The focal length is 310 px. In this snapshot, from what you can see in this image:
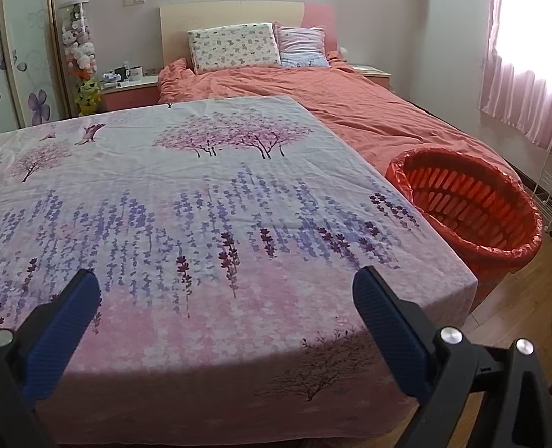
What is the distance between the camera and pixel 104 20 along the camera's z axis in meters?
1.688

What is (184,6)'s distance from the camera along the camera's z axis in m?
1.804

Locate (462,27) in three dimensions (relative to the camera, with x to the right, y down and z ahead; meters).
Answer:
(1.831, -1.703, 2.055)

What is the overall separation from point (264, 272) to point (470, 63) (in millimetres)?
2994

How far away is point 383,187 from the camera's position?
1.212ft

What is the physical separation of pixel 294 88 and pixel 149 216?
1638 mm

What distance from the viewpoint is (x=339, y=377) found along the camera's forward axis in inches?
9.48

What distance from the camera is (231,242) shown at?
0.286 metres

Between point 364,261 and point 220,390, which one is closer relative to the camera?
point 220,390

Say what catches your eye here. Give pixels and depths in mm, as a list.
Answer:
- flowered tablecloth [139, 212]: 310 mm

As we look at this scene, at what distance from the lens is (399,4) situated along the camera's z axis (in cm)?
234.8

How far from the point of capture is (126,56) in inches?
75.87

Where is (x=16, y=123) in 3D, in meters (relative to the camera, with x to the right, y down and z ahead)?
(-1.442, -0.535, 1.219)

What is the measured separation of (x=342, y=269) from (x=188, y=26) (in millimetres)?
2309

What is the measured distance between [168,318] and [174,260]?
6.3cm

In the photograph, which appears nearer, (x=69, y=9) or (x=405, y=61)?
(x=69, y=9)

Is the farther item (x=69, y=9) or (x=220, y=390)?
(x=69, y=9)

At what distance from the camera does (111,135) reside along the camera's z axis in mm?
470
